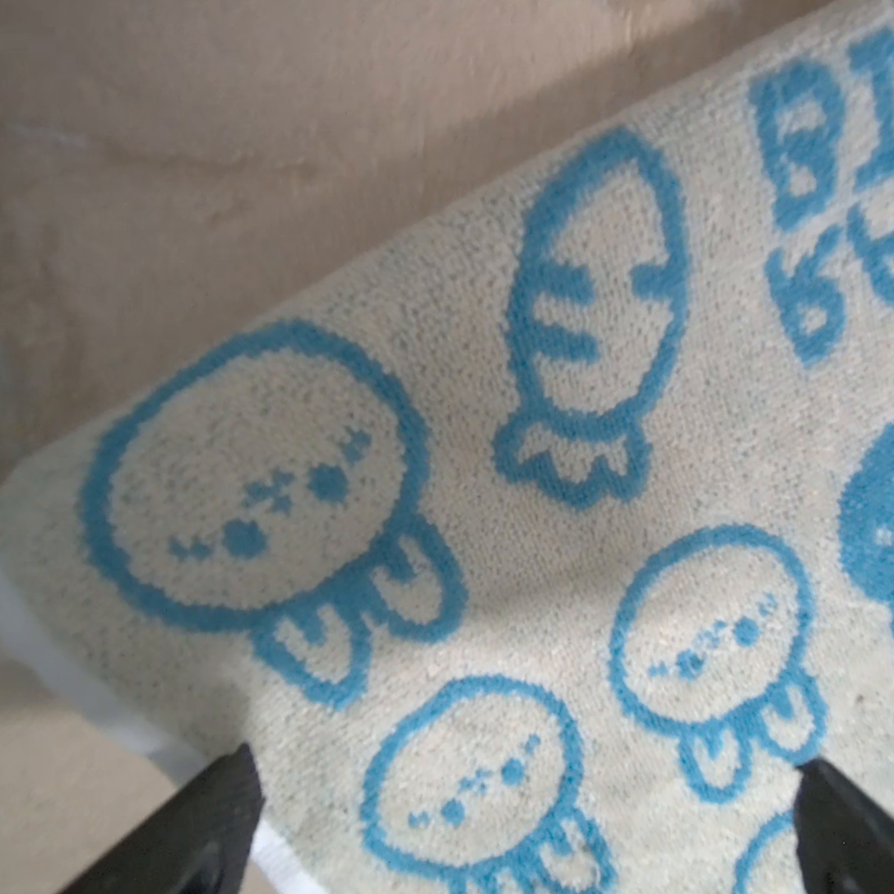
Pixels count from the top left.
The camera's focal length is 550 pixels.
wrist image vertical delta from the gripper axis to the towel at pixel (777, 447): 4 centimeters up
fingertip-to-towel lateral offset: 5 centimeters right
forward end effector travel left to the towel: 4 centimeters
